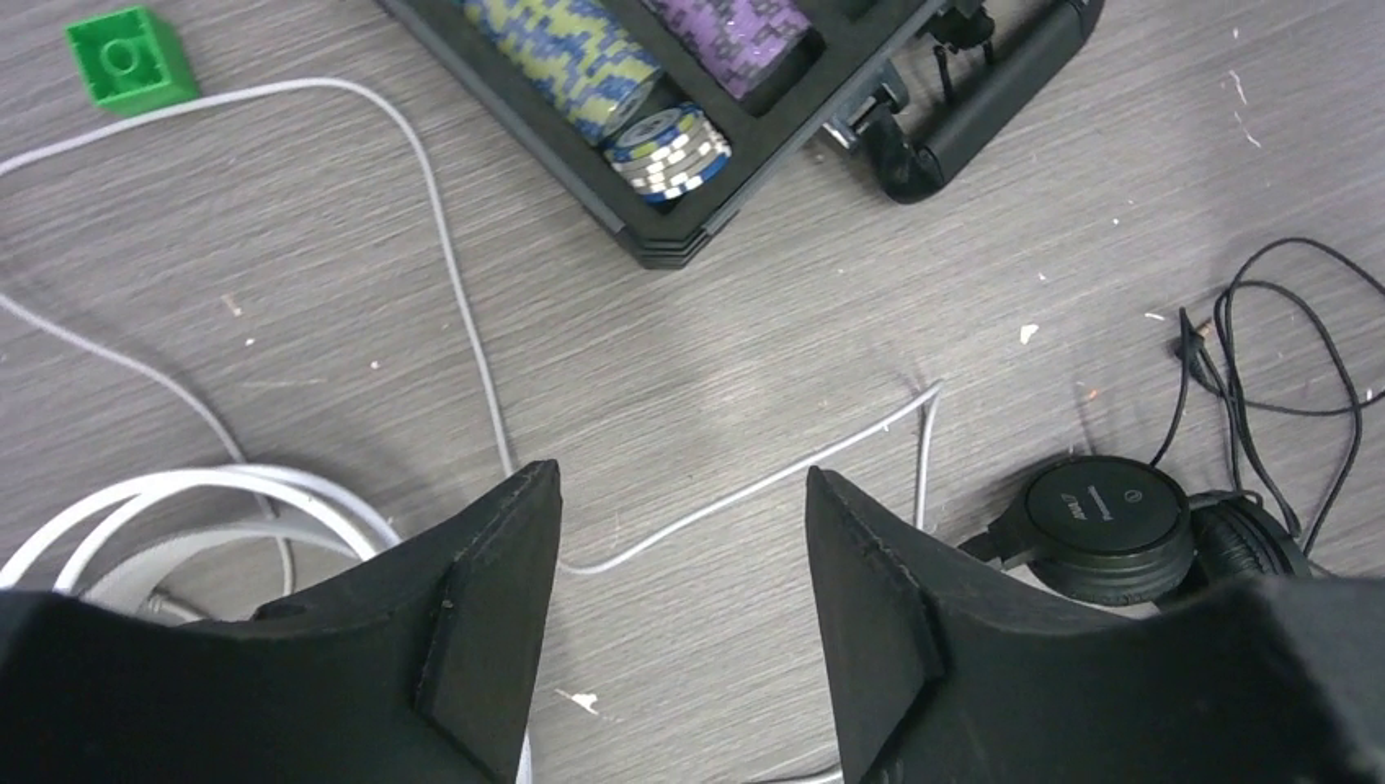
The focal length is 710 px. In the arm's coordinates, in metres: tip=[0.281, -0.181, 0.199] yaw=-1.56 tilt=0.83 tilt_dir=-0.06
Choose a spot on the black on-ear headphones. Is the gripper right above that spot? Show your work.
Black on-ear headphones: at (1122, 543)
Where the gripper would land: (656, 416)
Error right in the picture ≈ 0.191 m
Error up in the picture ≈ -0.049 m
Picture right, in the arm's axes = (cos(yaw), sin(yaw)) = (cos(-1.56), sin(-1.56)) = (0.011, -1.000)
Picture up, in the arm's axes = (-sin(yaw), cos(yaw)) = (1.000, 0.011)
Move = error right × picture right + error up × picture up = 0.191 × (0.011, -1.000) + (-0.049) × (1.000, 0.011) = (-0.047, -0.192) m
New position = tip + move = (0.281, -0.181) + (-0.047, -0.192) = (0.234, -0.373) m
Length of the move = √((-0.047)² + (-0.192)²) = 0.198 m
Lined up (within 0.02 m)? 0.198 ≥ 0.02, so no
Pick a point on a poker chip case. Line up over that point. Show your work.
Poker chip case: at (828, 89)
Where the gripper would land: (656, 416)
Error right in the picture ≈ 0.064 m
Error up in the picture ≈ 0.130 m
Picture right, in the arm's axes = (cos(yaw), sin(yaw)) = (cos(-1.56), sin(-1.56)) = (0.011, -1.000)
Picture up, in the arm's axes = (-sin(yaw), cos(yaw)) = (1.000, 0.011)
Move = error right × picture right + error up × picture up = 0.064 × (0.011, -1.000) + 0.130 × (1.000, 0.011) = (0.131, -0.063) m
New position = tip + move = (0.281, -0.181) + (0.131, -0.063) = (0.412, -0.244) m
Length of the move = √(0.131² + (-0.063)²) = 0.145 m
Lined up to begin with (within 0.02 m)? 0.145 ≥ 0.02, so no
